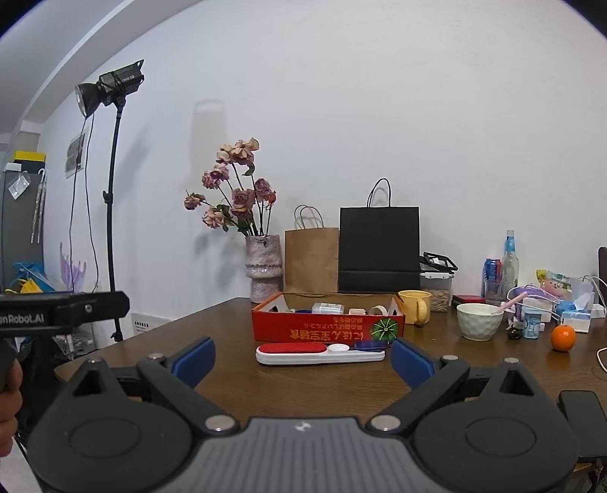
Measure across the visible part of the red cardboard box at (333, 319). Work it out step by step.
True size ~ 32.4 cm
Opposite edges: (252, 318), (403, 320)
Size in the image = sqrt((403 - 252)**2 + (320 - 318)**2) = 151 px
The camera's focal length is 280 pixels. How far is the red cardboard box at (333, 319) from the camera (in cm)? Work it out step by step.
Depth = focal length * true size / size in the image = 280 * 32.4 / 151 = 60.1 cm
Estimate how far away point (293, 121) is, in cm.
99.5
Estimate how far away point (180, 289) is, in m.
1.264
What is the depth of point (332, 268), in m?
0.935
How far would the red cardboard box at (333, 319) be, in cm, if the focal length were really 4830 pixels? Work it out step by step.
Depth = focal length * true size / size in the image = 4830 * 32.4 / 151 = 1036.4 cm
